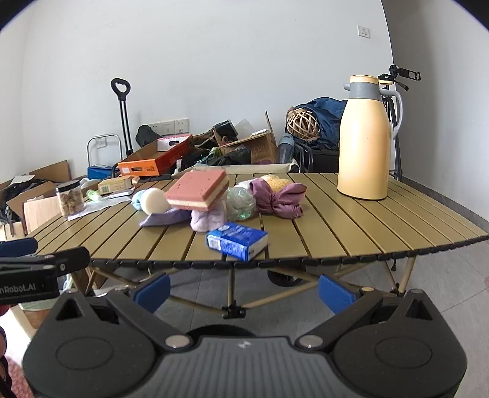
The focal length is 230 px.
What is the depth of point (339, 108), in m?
1.05
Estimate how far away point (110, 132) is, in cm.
124.2
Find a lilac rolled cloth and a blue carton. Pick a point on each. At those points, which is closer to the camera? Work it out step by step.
Lilac rolled cloth: pixel (207, 219), depth ≈ 37.4 cm
Blue carton: pixel (237, 240), depth ≈ 30.5 cm
Compare the depths: 30.5 < 37.4
Closer to the camera: blue carton
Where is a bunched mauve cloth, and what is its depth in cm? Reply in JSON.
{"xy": [280, 197], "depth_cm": 41.8}
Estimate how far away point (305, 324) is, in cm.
77.1
